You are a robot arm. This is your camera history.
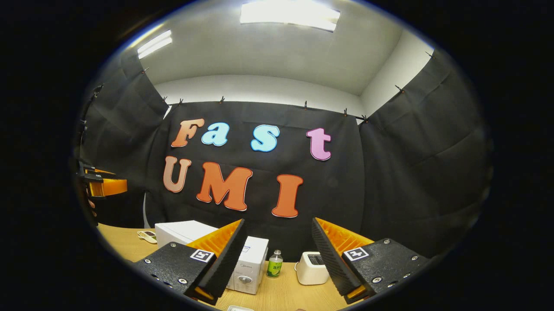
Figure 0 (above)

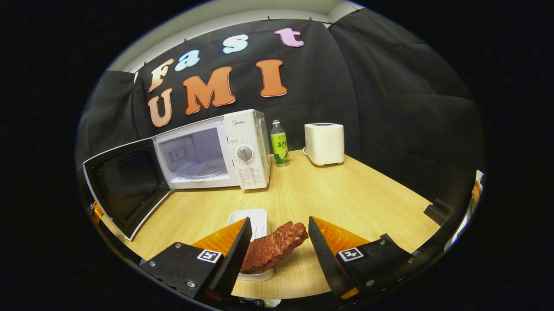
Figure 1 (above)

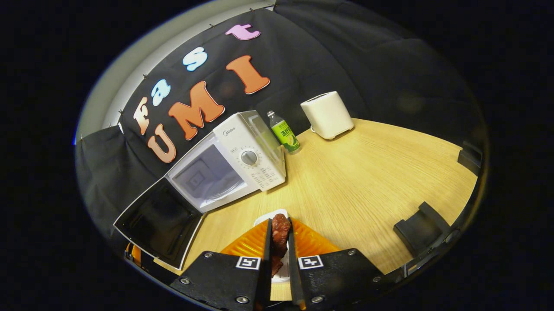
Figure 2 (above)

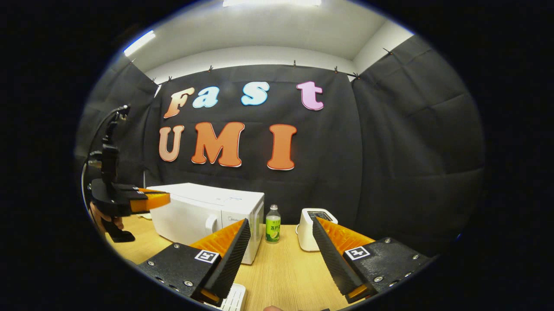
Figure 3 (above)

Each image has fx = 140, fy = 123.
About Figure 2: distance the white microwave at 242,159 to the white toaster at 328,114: 31.4 cm
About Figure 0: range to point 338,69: 150.7 cm
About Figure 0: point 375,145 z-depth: 85.3 cm
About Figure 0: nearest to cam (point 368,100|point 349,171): Point 349,171
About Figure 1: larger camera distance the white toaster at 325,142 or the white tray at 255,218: The white toaster
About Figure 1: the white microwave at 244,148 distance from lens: 35.0 cm
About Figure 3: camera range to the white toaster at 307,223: 43.6 cm
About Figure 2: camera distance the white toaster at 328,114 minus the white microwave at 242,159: 6.0 cm
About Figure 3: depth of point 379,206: 59.5 cm
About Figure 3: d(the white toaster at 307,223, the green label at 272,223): 15.4 cm
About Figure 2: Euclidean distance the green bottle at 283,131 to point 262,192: 26.9 cm
